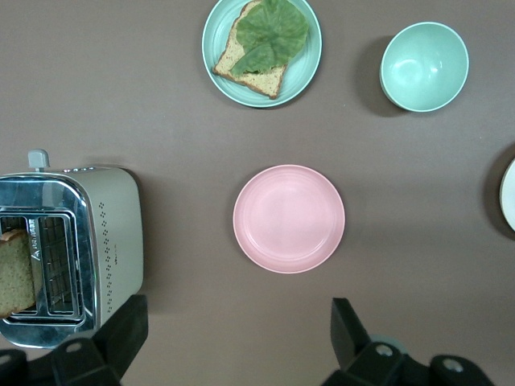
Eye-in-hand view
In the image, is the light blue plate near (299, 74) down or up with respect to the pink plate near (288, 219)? up
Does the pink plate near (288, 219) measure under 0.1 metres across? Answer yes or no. no
